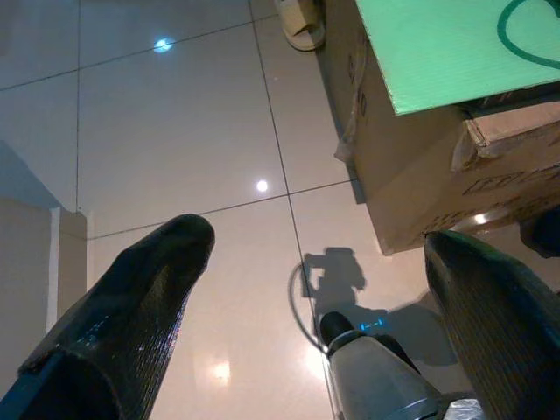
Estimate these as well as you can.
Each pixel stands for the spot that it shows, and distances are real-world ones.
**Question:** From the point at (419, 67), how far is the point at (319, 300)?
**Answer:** 0.566 meters.

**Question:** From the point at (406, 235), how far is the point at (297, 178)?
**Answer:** 0.314 meters.

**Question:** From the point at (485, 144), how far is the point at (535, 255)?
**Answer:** 0.568 meters.

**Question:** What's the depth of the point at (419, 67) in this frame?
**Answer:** 0.260 meters.

